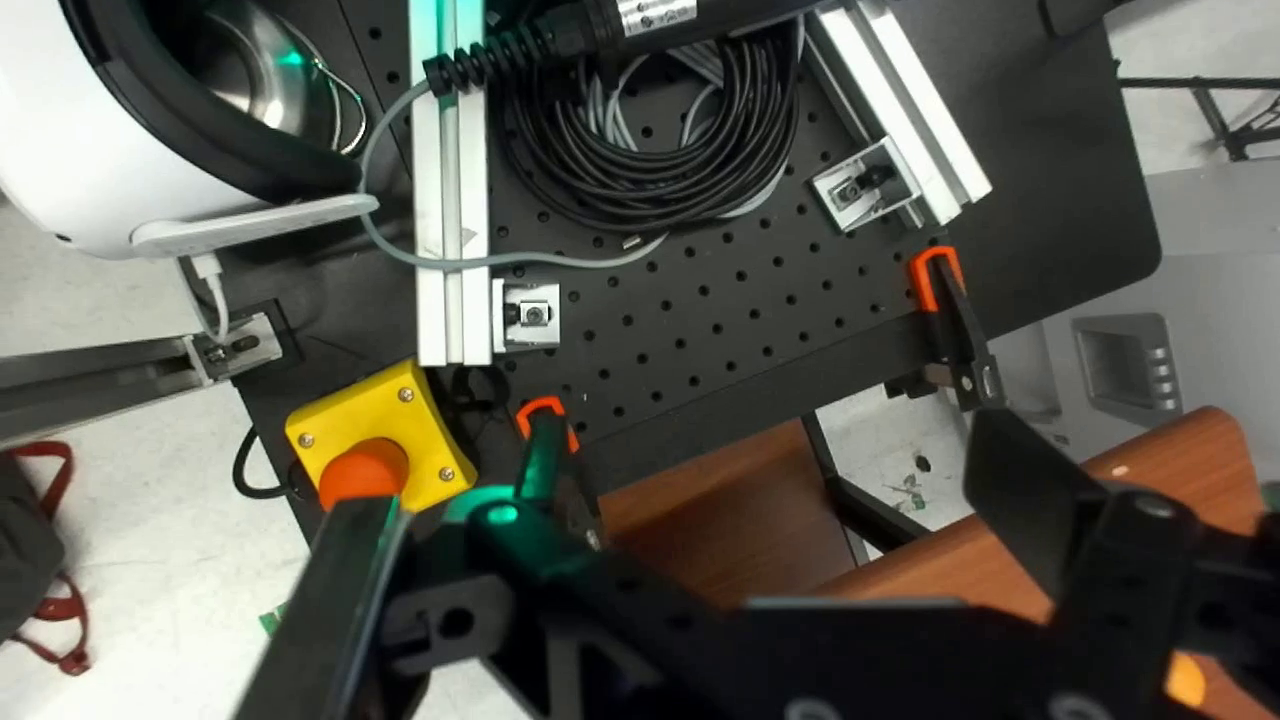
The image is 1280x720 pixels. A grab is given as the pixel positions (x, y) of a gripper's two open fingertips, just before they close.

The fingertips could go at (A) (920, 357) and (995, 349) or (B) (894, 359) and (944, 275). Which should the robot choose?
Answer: A

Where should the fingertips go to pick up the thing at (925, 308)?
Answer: [[920, 369], [975, 290]]

